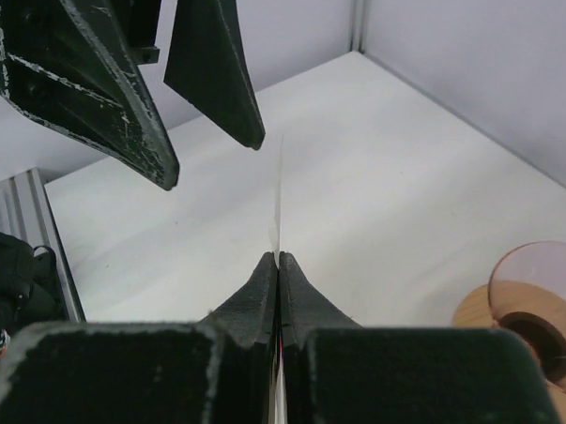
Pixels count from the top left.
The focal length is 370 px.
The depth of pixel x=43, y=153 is 65.8 centimeters.
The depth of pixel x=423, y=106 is 70.2 centimeters.
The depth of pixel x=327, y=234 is 53.9 centimeters.
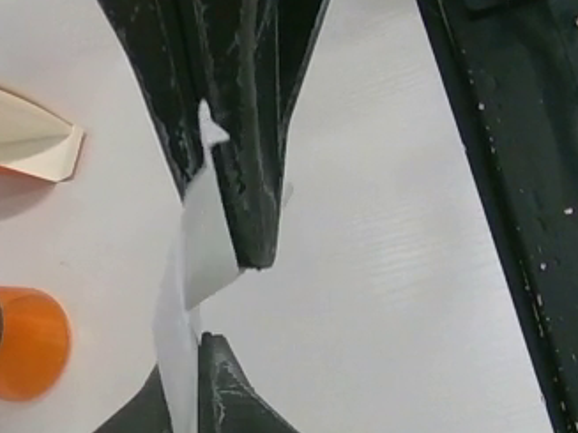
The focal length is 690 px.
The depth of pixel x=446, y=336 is 44.7 centimeters.
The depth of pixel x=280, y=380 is 46.4 centimeters.
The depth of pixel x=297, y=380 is 46.1 centimeters.
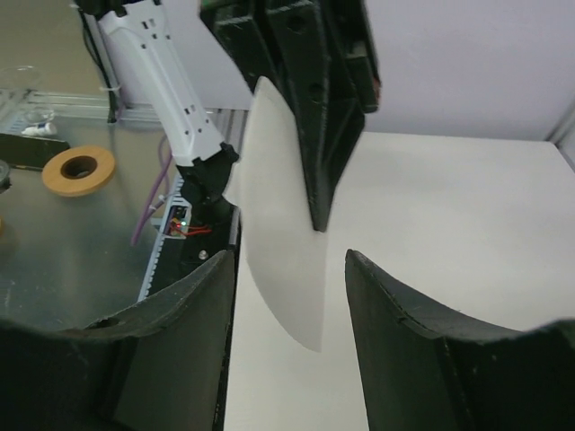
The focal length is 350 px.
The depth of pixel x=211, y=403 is 10.4 centimeters.
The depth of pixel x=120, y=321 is 7.7 centimeters.
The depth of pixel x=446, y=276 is 56.4 centimeters.
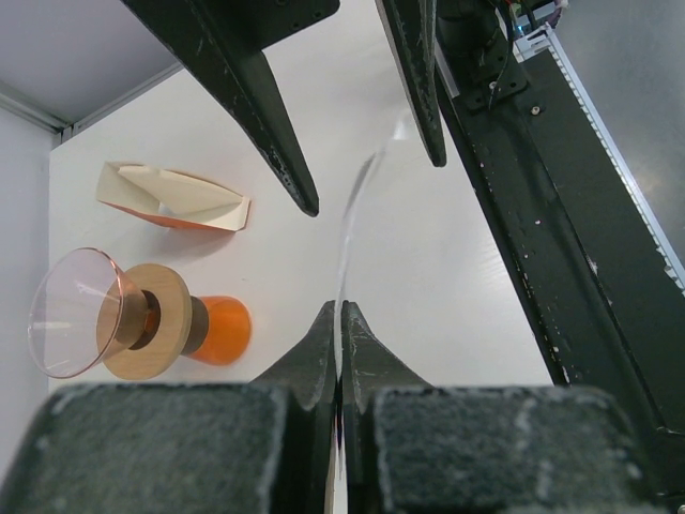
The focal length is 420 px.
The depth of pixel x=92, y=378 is 62.5 centimeters.
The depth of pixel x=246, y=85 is 13.3 centimeters.
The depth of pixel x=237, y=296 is 56.0 centimeters.
